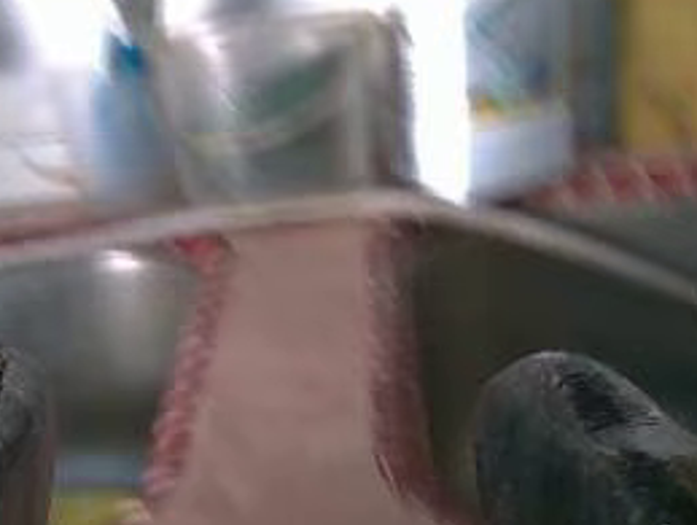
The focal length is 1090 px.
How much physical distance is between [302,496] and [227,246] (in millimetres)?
239

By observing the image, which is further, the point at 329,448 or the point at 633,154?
the point at 633,154

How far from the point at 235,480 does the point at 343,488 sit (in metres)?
0.04

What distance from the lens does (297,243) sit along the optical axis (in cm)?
53.8

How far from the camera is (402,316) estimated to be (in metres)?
0.46

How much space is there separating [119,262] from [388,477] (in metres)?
0.29

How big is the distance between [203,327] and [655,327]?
252 mm

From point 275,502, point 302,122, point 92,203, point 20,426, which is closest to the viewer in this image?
point 20,426

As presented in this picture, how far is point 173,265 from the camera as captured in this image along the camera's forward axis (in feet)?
1.85

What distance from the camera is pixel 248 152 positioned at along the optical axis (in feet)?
1.74

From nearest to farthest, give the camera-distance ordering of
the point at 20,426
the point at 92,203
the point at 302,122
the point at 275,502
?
the point at 20,426 < the point at 275,502 < the point at 302,122 < the point at 92,203

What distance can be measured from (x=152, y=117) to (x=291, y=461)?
28.9 centimetres

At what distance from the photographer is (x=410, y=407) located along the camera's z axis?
379 millimetres

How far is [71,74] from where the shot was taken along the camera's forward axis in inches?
22.89

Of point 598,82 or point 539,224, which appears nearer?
point 539,224

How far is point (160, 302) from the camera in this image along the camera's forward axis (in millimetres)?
574

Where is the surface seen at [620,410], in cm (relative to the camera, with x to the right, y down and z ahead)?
(2.1, 1.2, 8.9)

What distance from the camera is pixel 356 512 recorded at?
0.32 metres

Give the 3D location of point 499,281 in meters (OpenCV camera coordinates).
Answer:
(0.074, 0.011, 0.571)

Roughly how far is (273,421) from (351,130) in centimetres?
21.1

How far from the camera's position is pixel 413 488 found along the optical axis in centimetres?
32.6

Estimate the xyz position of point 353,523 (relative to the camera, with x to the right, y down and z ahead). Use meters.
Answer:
(0.001, 0.075, 0.309)
